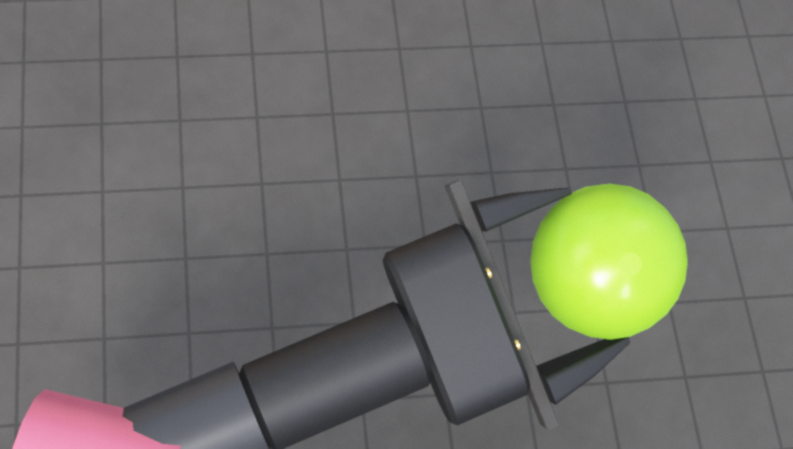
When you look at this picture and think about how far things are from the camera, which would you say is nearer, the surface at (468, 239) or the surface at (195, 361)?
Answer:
the surface at (468, 239)
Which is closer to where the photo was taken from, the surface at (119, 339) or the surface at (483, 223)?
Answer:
the surface at (483, 223)
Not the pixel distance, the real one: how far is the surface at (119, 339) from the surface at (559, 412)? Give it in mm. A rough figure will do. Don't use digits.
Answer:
two hundred thirty-seven millimetres
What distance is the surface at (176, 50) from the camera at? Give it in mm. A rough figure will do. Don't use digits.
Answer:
seven hundred ninety-five millimetres
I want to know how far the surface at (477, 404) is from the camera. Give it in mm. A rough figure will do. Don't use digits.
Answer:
five hundred eighty millimetres
